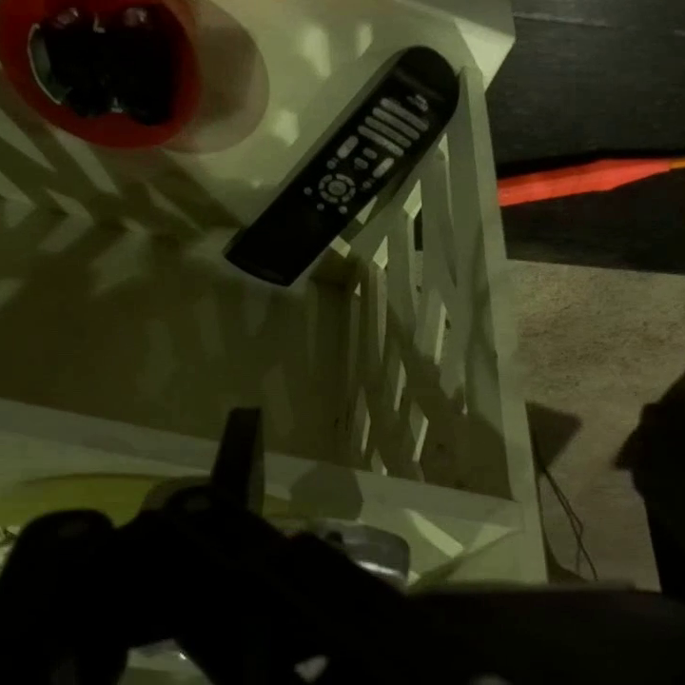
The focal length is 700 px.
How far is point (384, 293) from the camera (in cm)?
54.5
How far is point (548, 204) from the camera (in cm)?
64.4
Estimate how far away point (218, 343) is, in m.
0.558
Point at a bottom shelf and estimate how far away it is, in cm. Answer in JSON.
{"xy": [318, 95], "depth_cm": 47.0}
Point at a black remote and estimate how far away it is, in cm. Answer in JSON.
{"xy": [344, 171], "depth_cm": 48.9}
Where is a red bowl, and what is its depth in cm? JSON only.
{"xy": [88, 125], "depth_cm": 44.4}
